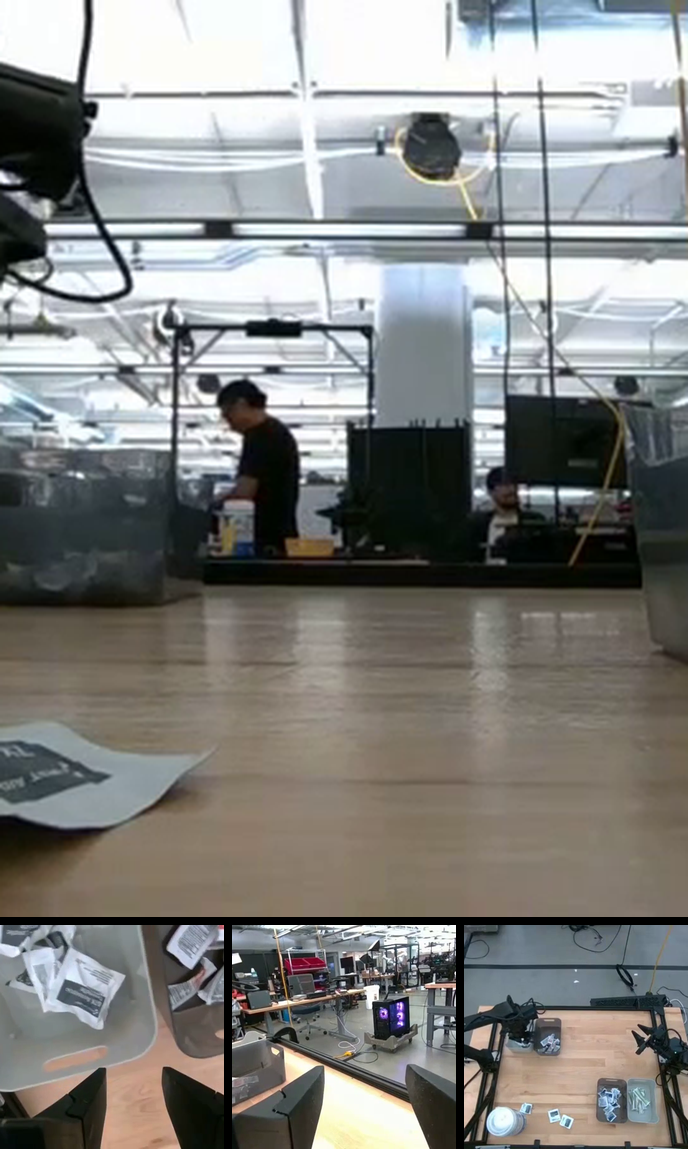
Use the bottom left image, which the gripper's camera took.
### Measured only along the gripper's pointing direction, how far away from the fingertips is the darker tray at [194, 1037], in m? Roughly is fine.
approx. 0.07 meters

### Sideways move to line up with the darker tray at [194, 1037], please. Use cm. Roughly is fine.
6 centimeters right

